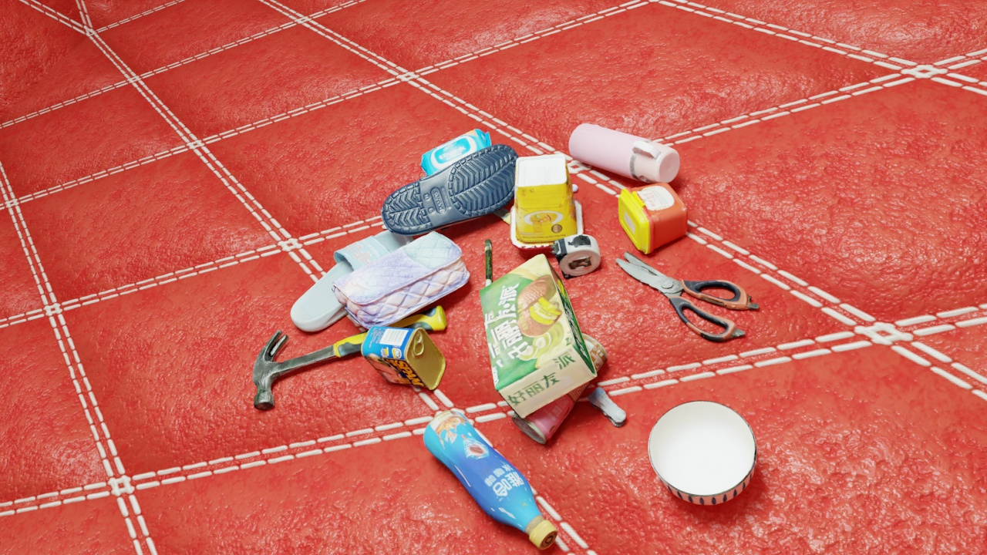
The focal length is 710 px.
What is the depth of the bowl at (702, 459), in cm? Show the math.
Opposite edges: (648, 452), (756, 452)
True span across the line of sight ≈ 12.4 cm
Span in pixels = 756 − 648 = 108 px
Distance from the camera = focal length × true span ÷ span in pixels = 710 × 12.4 ÷ 108 = 81.5 cm
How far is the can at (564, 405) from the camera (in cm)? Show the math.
Opposite edges: (602, 345), (523, 432)
True span across the line of sight ≈ 15.5 cm
Span in pixels = √((602 − 523)² + (432 − 345)²) = 118 px
Distance from the camera = focal length × true span ÷ span in pixels = 710 × 15.5 ÷ 118 = 93.3 cm
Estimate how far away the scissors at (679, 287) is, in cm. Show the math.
Opposite edges: (618, 264), (757, 305)
True span across the line of sight ≈ 20.4 cm
Span in pixels = √((757 − 618)² + (305 − 264)²) = 145 px
Distance from the camera = focal length × true span ÷ span in pixels = 710 × 20.4 ÷ 145 = 99.9 cm
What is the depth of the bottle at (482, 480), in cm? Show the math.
Opposite edges: (432, 420), (553, 543)
True span across the line of sight ≈ 21.3 cm
Span in pixels = √((553 − 432)² + (543 − 420)²) = 173 px
Distance from the camera = focal length × true span ÷ span in pixels = 710 × 21.3 ÷ 173 = 87.4 cm
